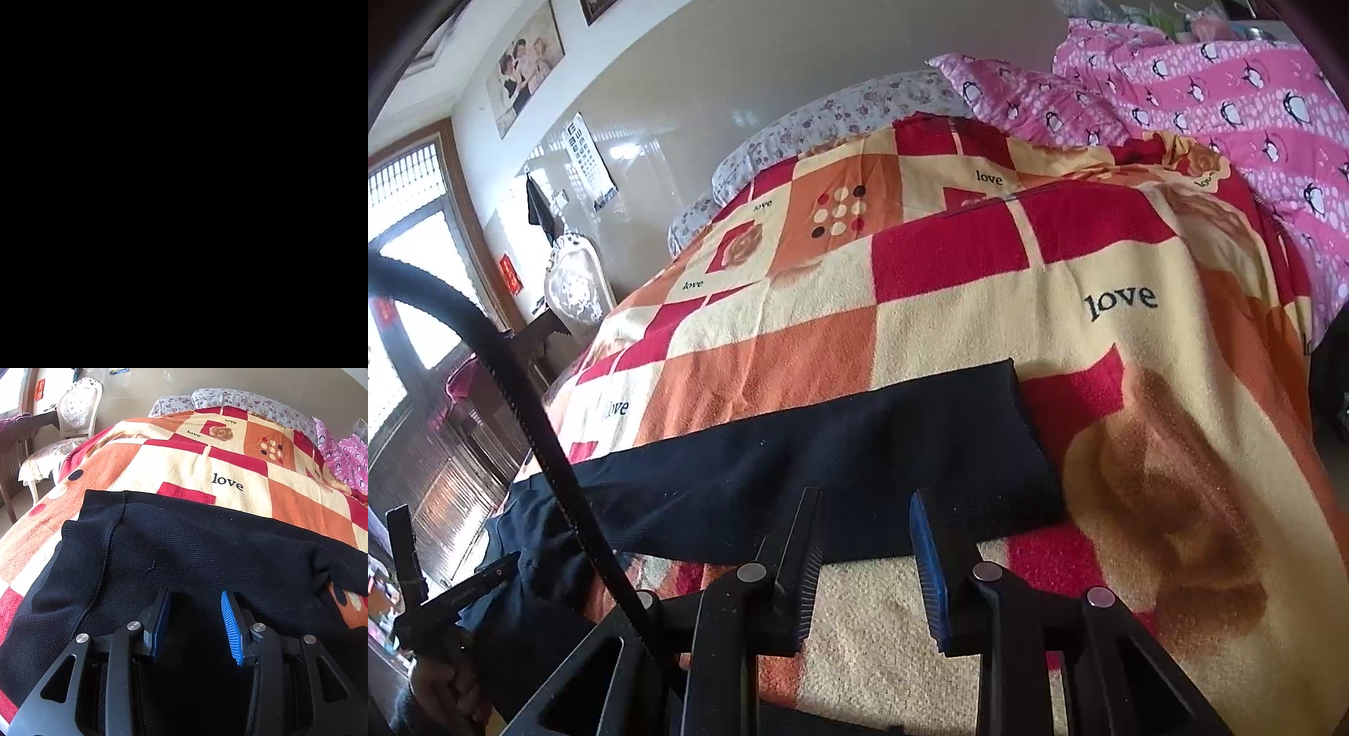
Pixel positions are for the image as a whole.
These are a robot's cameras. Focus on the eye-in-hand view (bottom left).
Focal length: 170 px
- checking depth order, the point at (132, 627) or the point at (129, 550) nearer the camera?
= point at (132, 627)
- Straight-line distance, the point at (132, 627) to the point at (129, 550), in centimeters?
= 6.5
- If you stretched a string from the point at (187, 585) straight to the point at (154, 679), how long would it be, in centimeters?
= 7.0
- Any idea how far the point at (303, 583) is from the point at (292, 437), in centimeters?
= 91.3
